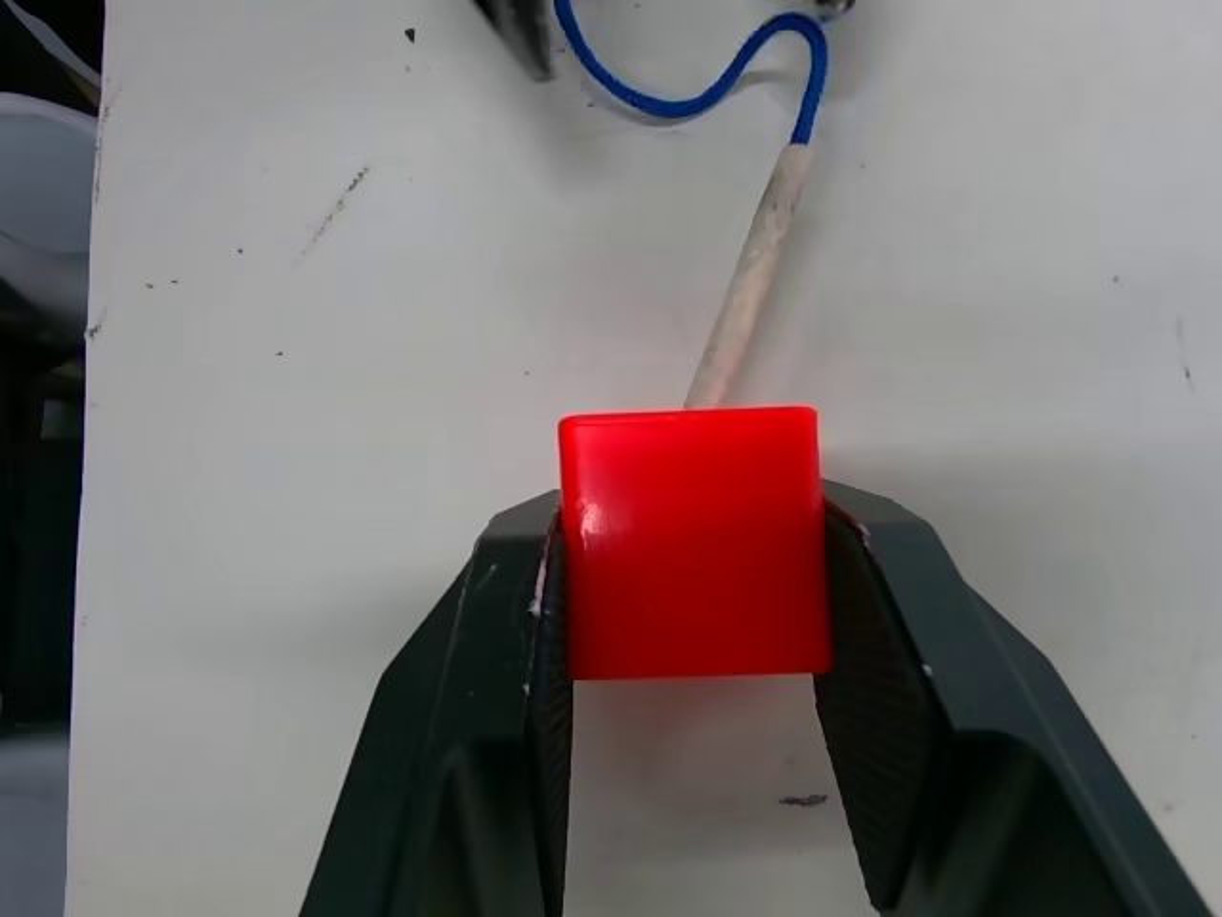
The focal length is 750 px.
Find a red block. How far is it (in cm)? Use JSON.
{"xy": [697, 545], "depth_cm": 8.2}
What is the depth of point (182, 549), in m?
0.111
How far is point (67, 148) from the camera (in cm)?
29.1
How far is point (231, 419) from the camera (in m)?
0.115
